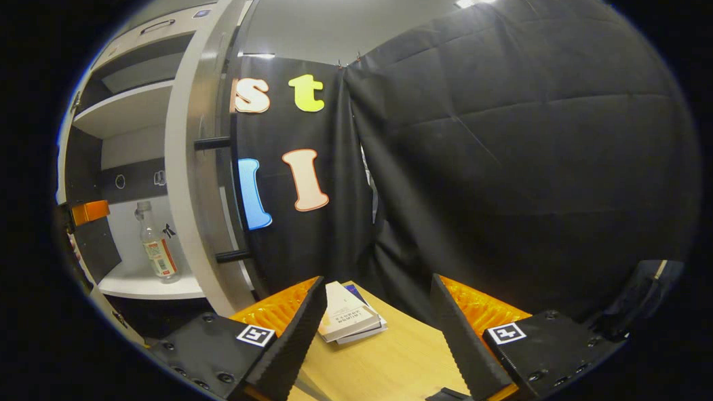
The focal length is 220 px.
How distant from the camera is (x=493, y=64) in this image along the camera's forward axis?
1.568 feet

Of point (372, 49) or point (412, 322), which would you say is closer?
point (412, 322)

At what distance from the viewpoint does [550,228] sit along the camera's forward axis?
0.459 m

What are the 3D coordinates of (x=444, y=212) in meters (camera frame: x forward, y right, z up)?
(0.782, 0.338, -0.054)

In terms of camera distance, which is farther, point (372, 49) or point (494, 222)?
point (372, 49)

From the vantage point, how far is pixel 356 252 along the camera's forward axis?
1036 mm

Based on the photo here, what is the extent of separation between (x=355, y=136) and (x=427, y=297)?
991 millimetres

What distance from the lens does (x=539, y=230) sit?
0.490 metres

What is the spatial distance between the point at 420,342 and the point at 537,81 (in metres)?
0.966

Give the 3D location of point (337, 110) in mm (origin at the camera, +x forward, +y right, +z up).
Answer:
(1089, -115, 557)

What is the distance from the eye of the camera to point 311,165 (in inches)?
38.49

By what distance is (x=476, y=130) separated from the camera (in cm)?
60.1

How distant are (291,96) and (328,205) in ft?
2.180

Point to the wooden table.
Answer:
(382, 366)

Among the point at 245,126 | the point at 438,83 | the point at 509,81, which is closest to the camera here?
the point at 509,81

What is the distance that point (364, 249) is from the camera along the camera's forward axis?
1061 millimetres

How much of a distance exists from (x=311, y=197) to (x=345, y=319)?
61.2cm

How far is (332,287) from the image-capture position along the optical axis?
27.52 inches

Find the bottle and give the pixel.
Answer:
(157, 244)
